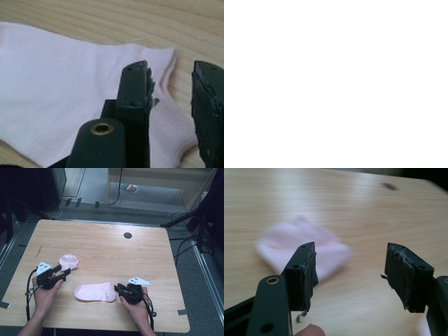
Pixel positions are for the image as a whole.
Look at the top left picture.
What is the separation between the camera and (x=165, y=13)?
0.182 metres

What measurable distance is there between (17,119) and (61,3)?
103 mm

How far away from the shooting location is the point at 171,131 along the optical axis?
0.441 feet

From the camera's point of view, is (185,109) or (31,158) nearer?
(185,109)

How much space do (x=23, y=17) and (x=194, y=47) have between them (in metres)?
0.152

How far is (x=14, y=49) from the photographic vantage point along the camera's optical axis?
0.218 metres

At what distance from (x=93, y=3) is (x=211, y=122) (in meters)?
0.164

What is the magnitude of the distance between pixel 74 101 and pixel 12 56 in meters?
0.073

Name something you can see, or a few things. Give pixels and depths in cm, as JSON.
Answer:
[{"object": "flat sock", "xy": [35, 84], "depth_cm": 19.3}]

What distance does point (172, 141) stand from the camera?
13.5cm

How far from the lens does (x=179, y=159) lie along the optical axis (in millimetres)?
131

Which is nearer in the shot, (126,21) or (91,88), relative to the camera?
(91,88)

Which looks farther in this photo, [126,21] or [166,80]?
[126,21]

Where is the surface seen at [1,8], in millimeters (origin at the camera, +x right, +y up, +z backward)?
(-99, 69, -266)

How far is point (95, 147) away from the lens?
0.066 m

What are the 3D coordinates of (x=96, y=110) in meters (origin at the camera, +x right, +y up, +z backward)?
(-0.008, -0.015, -0.164)

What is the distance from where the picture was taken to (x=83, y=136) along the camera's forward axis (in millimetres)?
71

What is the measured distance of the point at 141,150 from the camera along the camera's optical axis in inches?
3.04
